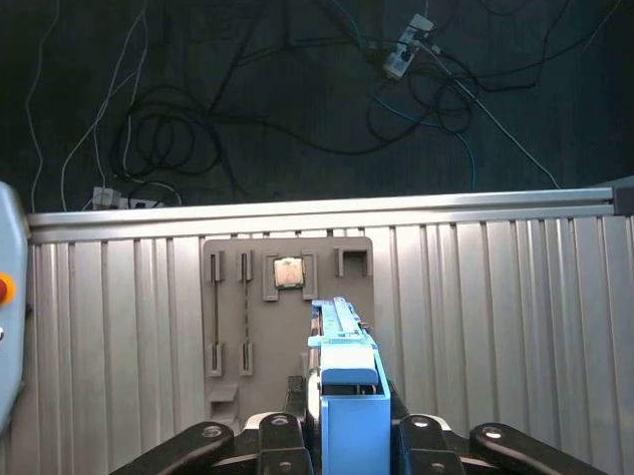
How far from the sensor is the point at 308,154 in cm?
135.9

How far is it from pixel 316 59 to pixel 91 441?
127.6 centimetres

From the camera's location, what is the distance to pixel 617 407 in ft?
1.645

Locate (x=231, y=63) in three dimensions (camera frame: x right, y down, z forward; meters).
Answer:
(-0.293, -0.596, 1.358)

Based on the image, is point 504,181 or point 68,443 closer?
point 68,443

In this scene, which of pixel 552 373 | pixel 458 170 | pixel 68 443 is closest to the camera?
pixel 68 443

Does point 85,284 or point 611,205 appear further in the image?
point 611,205

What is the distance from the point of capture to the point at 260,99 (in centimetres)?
135.9

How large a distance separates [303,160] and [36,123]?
2.985 feet

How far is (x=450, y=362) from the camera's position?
496mm

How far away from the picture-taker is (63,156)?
52.15 inches

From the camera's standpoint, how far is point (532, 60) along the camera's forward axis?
1.412 meters

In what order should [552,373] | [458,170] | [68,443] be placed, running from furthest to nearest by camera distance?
[458,170], [552,373], [68,443]

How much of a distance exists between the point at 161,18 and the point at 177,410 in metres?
1.355

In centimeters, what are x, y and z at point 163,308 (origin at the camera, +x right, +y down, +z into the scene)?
(-18.9, 8.7, 48.3)

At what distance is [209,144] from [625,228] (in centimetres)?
117.1

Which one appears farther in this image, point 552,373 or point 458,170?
point 458,170

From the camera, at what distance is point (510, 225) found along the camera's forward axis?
1.682 feet

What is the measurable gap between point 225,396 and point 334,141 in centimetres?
106.5

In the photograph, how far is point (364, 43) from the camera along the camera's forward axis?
1.383 m

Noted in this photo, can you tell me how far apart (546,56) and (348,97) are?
733mm

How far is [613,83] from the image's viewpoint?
1.418 meters

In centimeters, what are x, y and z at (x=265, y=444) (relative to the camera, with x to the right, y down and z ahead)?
(-1.3, 5.1, 9.7)
